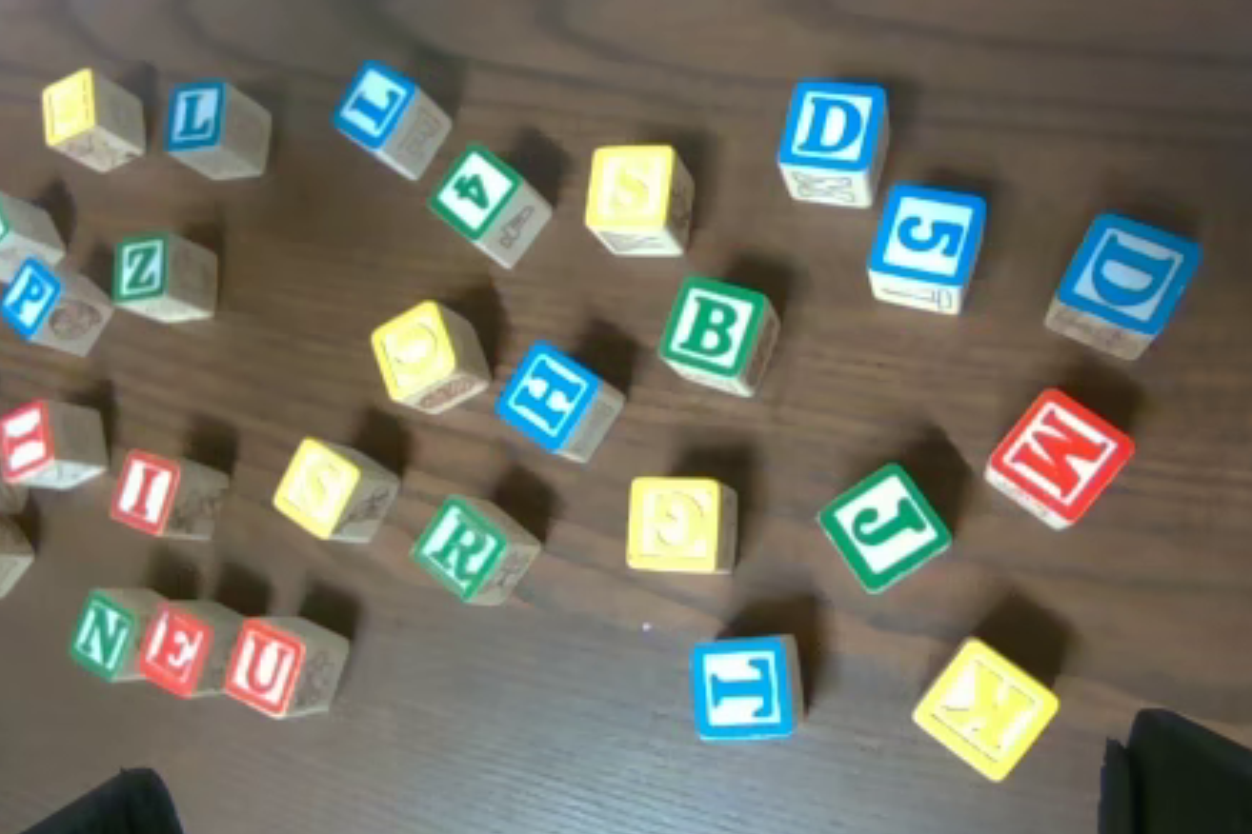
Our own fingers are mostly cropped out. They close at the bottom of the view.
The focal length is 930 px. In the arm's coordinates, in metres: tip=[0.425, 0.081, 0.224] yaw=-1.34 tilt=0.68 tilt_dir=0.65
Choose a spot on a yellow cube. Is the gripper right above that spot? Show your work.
Yellow cube: pixel (984, 712)
Where the gripper would land: (833, 704)
Error right in the image ≈ 0.046 m
Error up in the image ≈ 0.000 m
Image right, in the arm's axes = (cos(yaw), sin(yaw)) = (cos(-1.34), sin(-1.34)) = (0.229, -0.973)
Image up, in the arm's axes = (-sin(yaw), cos(yaw)) = (0.973, 0.229)
Move = error right · image right + error up · image up = 0.046 · (0.229, -0.973) + 0.000 · (0.973, 0.229) = (0.011, -0.045) m
New position = tip + move = (0.425, 0.081) + (0.011, -0.045) = (0.436, 0.036) m
Distance to move = √(0.011² + (-0.045)²) = 0.046 m
Lined up (within 0.02 m)? 0.046 ≥ 0.02, so no
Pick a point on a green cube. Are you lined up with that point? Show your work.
Green cube: pixel (718, 344)
Where the gripper would land: (833, 704)
Error right in the image ≈ -0.030 m
Error up in the image ≈ 0.118 m
Image right, in the arm's axes = (cos(yaw), sin(yaw)) = (cos(-1.34), sin(-1.34)) = (0.229, -0.973)
Image up, in the arm's axes = (-sin(yaw), cos(yaw)) = (0.973, 0.229)
Move = error right · image right + error up · image up = -0.030 · (0.229, -0.973) + 0.118 · (0.973, 0.229) = (0.108, 0.056) m
New position = tip + move = (0.425, 0.081) + (0.108, 0.056) = (0.533, 0.137) m
Distance to move = √(0.108² + 0.056²) = 0.122 m
Lined up (within 0.02 m)? 0.122 ≥ 0.02, so no
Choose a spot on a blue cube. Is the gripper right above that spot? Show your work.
Blue cube: pixel (927, 241)
Where the gripper would land: (833, 704)
Error right in the image ≈ 0.037 m
Error up in the image ≈ 0.144 m
Image right, in the arm's axes = (cos(yaw), sin(yaw)) = (cos(-1.34), sin(-1.34)) = (0.229, -0.973)
Image up, in the arm's axes = (-sin(yaw), cos(yaw)) = (0.973, 0.229)
Move = error right · image right + error up · image up = 0.037 · (0.229, -0.973) + 0.144 · (0.973, 0.229) = (0.149, -0.003) m
New position = tip + move = (0.425, 0.081) + (0.149, -0.003) = (0.574, 0.078) m
Distance to move = √(0.149² + (-0.003)²) = 0.149 m
Lined up (within 0.02 m)? 0.149 ≥ 0.02, so no
